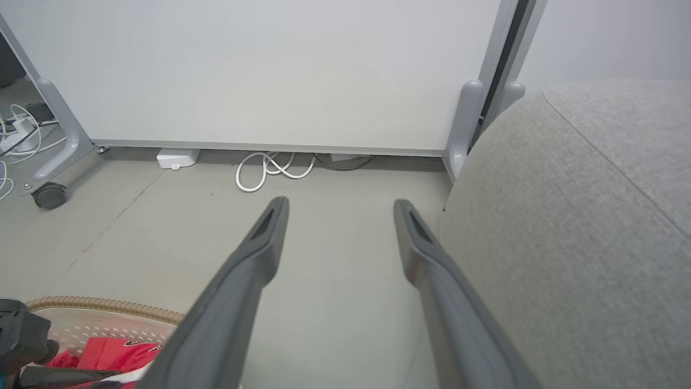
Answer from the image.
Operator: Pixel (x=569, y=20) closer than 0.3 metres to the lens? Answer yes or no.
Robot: no
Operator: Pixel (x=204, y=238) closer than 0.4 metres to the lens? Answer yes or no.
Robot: no
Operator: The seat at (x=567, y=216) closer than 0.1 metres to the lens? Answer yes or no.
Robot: no
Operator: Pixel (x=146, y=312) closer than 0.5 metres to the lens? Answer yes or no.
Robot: yes
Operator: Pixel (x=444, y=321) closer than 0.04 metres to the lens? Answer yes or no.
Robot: no
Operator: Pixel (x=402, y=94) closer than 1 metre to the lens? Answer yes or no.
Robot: yes
